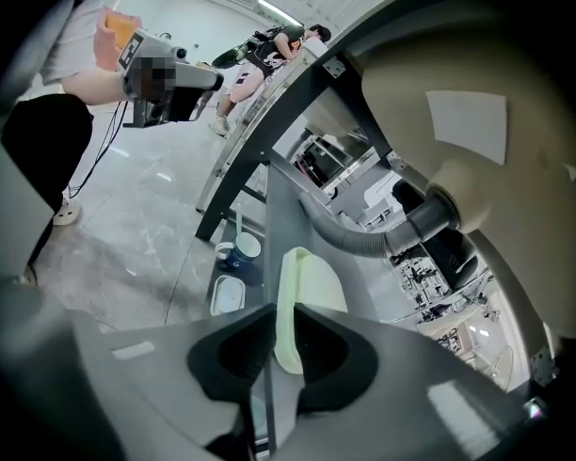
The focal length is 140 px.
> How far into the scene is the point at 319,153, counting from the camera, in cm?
103.7cm.
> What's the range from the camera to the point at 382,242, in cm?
15.2cm.
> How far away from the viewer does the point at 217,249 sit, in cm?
31.2cm.
